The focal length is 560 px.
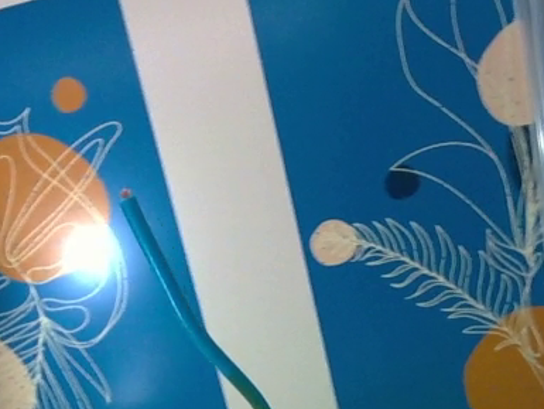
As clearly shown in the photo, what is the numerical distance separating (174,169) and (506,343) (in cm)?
41.0

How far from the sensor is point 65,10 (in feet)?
1.87

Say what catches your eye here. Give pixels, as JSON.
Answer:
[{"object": "blue-green cable", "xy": [168, 272]}]

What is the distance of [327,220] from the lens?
0.59m

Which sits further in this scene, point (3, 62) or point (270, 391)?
point (270, 391)

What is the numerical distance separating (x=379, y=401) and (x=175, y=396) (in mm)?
234

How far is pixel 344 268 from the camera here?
59.7 centimetres

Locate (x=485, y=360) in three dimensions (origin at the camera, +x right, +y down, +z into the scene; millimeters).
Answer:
(239, 174, 607)

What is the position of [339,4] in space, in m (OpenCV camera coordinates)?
(0.067, -0.194, 0.559)

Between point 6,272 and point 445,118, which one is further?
point 6,272

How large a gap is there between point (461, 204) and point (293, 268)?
0.620 ft

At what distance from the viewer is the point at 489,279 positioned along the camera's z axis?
1.948ft

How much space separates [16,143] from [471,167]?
1.562 feet

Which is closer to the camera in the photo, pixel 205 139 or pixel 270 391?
pixel 205 139

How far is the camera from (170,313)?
0.61 metres

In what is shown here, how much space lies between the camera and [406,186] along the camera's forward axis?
582 mm

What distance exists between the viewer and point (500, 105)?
568 mm

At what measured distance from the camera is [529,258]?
589 mm
